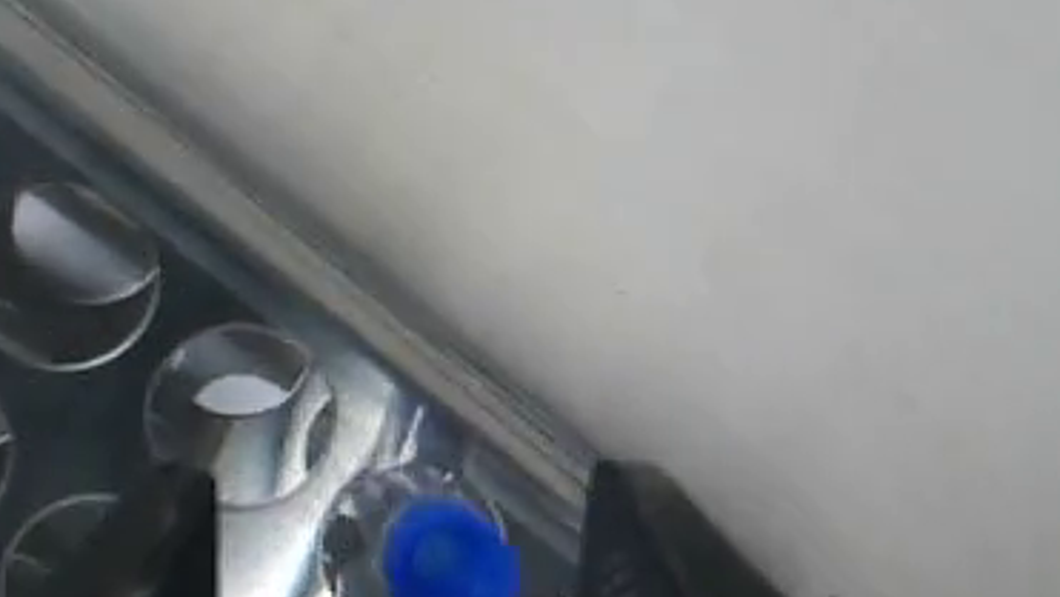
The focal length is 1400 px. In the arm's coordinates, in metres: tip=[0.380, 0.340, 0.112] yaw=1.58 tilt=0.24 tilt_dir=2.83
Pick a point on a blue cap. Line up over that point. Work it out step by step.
Blue cap: at (447, 561)
Going straight down, the gripper lands at: (393, 505)
Gap right in the image ≈ 0.005 m
Gap up in the image ≈ -0.005 m
Image right, in the arm's axes = (cos(yaw), sin(yaw)) = (cos(1.58), sin(1.58)) = (-0.009, 1.000)
Image up, in the arm's axes = (-sin(yaw), cos(yaw)) = (-1.000, -0.009)
Move = gap right × image right + gap up × image up = 0.005 × (-0.009, 1.000) + (-0.005) × (-1.000, -0.009) = (0.005, 0.005) m
Target = tip + move = (0.380, 0.340) + (0.005, 0.005) = (0.385, 0.345) m
Distance to move = √(0.005² + 0.005²) = 0.007 m
Lined up before moving (within 0.02 m)? 0.007 < 0.02, so yes
